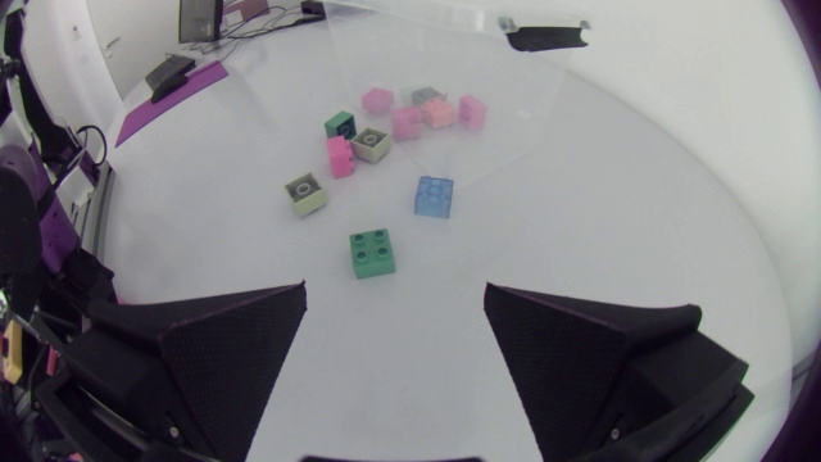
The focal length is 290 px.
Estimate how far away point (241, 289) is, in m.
0.223
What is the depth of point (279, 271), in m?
0.234
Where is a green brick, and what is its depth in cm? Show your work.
Pixel: (372, 250)
Edge pixels: (367, 232), (376, 275)
Apparent span = sqrt((376 - 367)^2 + (275 - 232)^2) = 44 px
Actual span ≈ 3.4 cm
Distance from the camera = focal length * actual span / apparent span = 290 * 3.4 / 44 = 22.4 cm
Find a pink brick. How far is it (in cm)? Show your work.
Pixel: (340, 153)
Edge pixels: (336, 136), (345, 175)
Apparent span = sqrt((345 - 336)^2 + (175 - 136)^2) = 40 px
Actual span ≈ 4.2 cm
Distance from the camera = focal length * actual span / apparent span = 290 * 4.2 / 40 = 30.4 cm
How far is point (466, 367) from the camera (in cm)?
18.0
